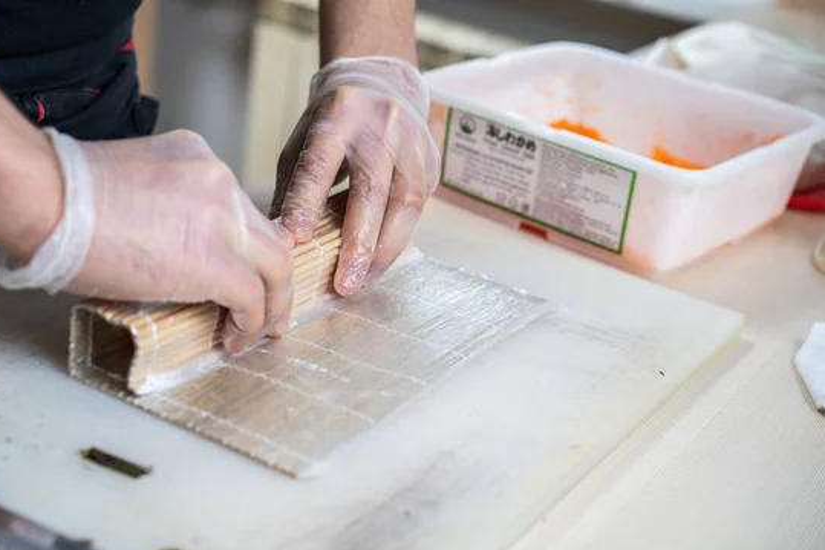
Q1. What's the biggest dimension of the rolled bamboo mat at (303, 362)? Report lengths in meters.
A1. Looks like 0.243 m.

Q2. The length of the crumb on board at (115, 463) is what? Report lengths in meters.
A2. Roughly 0.033 m.

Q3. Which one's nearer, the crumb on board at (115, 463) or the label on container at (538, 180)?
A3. It's the crumb on board.

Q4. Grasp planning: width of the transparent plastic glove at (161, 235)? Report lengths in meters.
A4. 0.114 m

